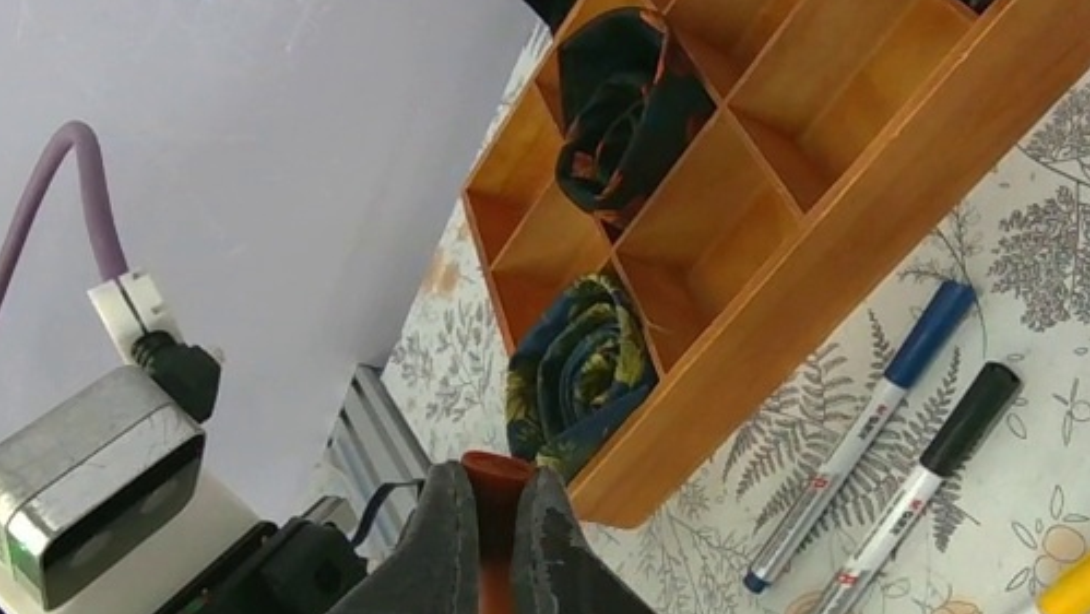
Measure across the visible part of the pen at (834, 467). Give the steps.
True size ≈ 14.0 cm
Edges: (749, 589), (962, 285)
Size in the image = √((962 - 749)² + (589 - 285)²) = 371 px
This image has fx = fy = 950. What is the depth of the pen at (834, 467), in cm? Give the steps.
Distance from the camera = focal length × true size / size in the image = 950 × 14.0 / 371 = 35.8 cm
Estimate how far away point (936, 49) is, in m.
0.370
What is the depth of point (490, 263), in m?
0.552
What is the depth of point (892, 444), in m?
0.347
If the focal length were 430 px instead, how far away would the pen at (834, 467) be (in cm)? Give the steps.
Distance from the camera = focal length × true size / size in the image = 430 × 14.0 / 371 = 16.2 cm
